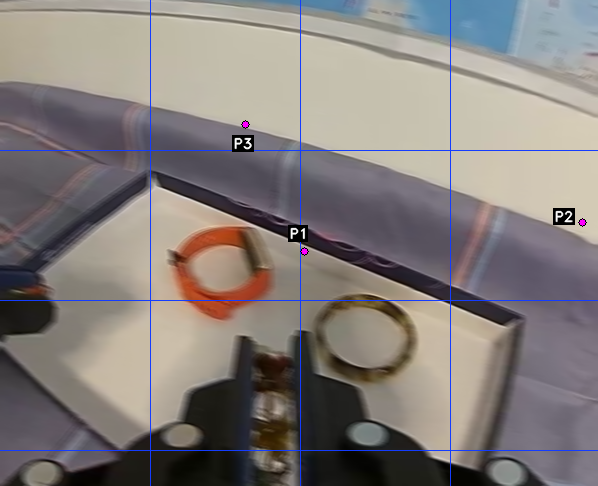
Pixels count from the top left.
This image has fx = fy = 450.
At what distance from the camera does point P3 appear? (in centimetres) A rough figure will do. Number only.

39

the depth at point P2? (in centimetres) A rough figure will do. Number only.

30

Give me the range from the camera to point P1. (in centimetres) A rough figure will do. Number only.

31

